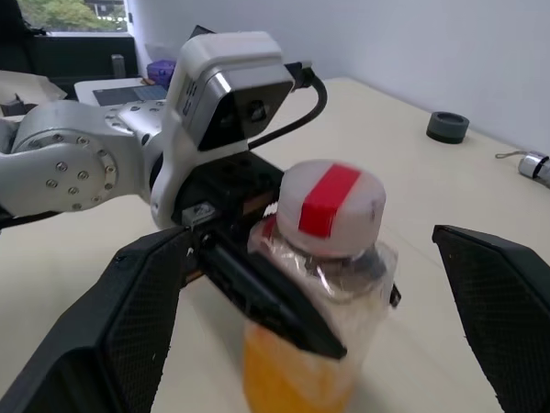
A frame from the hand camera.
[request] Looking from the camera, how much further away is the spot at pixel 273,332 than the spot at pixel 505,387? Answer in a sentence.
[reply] The extra depth of the spot at pixel 273,332 over the spot at pixel 505,387 is 64 mm.
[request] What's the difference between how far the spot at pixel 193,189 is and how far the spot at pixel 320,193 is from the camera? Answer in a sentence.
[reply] Along the optical axis, the spot at pixel 193,189 lies beyond the spot at pixel 320,193 by 55 mm.
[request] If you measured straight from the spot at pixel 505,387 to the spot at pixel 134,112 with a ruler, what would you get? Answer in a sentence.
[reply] The 3D distance between the spot at pixel 505,387 and the spot at pixel 134,112 comes to 226 mm.
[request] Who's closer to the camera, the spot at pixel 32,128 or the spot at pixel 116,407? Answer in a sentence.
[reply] Of the spot at pixel 32,128 and the spot at pixel 116,407, the camera is closer to the spot at pixel 116,407.
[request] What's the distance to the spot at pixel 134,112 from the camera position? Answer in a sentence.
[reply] Along the camera's viewing axis, the spot at pixel 134,112 is 226 mm out.
